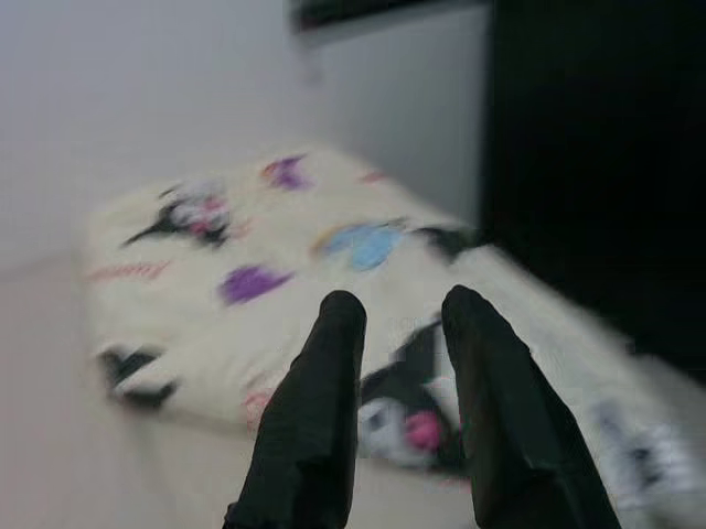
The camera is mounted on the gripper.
The z-distance from the camera to point (392, 451) is 48.6 cm.
The z-distance from the camera to point (376, 429) is 49.2 cm.
The z-distance from the camera to point (448, 461) is 46.3 cm.
The z-distance from the camera to point (439, 424) is 46.2 cm.
The z-distance from the camera to point (395, 441) is 48.2 cm.
